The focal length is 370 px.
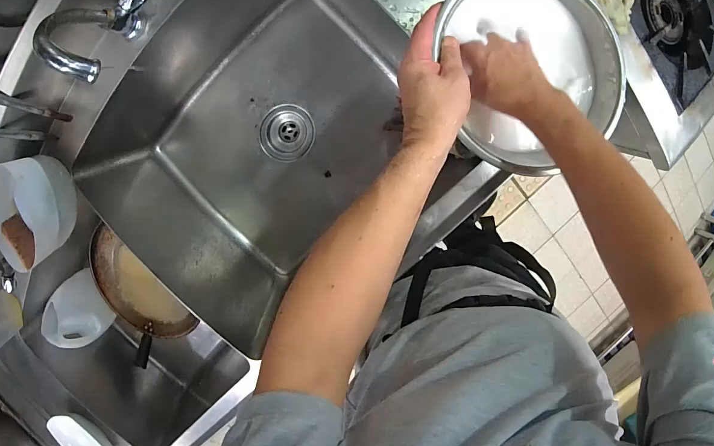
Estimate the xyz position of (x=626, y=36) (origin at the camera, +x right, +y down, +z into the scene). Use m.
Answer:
(0.430, -0.316, 0.435)

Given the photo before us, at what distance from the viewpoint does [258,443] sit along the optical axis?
212 mm

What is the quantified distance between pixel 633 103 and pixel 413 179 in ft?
1.627

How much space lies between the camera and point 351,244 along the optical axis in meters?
0.303

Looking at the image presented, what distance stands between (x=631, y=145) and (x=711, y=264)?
155.4 centimetres

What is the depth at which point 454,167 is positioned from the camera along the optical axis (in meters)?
0.585

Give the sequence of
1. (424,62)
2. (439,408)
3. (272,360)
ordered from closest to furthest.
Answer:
(439,408) → (272,360) → (424,62)

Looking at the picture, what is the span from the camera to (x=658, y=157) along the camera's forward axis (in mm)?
523

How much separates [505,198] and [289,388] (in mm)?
1346

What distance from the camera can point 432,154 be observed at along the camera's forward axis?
33.2 cm

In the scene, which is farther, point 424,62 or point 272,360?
point 424,62

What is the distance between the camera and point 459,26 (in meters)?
0.365

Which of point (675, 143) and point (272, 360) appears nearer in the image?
point (272, 360)

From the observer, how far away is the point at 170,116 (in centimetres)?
73.4

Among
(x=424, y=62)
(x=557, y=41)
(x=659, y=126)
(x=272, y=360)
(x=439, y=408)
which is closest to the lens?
(x=439, y=408)

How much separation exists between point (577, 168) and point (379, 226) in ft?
0.622

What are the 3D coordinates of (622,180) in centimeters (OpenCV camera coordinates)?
(22.3, -3.7, 25.6)

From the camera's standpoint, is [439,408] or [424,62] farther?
[424,62]

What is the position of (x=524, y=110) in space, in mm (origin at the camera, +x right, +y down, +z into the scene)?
(164, -114, 332)

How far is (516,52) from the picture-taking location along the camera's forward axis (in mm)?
347

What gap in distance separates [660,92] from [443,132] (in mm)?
491

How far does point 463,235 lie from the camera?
4.245 ft

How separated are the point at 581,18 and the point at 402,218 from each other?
1.137ft
